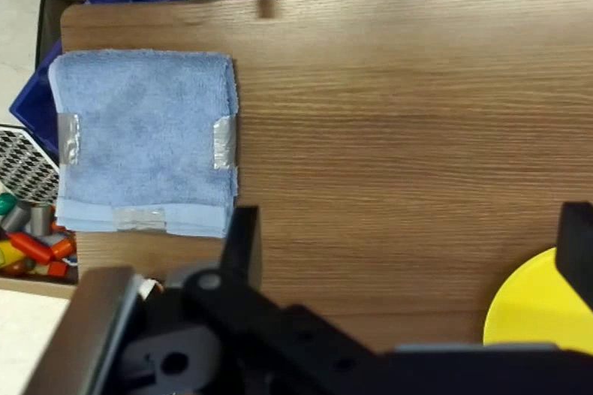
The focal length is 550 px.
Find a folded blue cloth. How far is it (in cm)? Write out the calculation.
Pixel: (144, 137)
Opposite edges: (142, 230), (144, 50)
Size in the image = sqrt((144 - 142)^2 + (230 - 50)^2) = 180 px
Real size ≈ 16.5 cm
Depth = focal length * real size / size in the image = 550 * 16.5 / 180 = 50.4 cm
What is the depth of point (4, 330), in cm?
126.1
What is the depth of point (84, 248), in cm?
54.2
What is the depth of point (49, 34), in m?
0.959
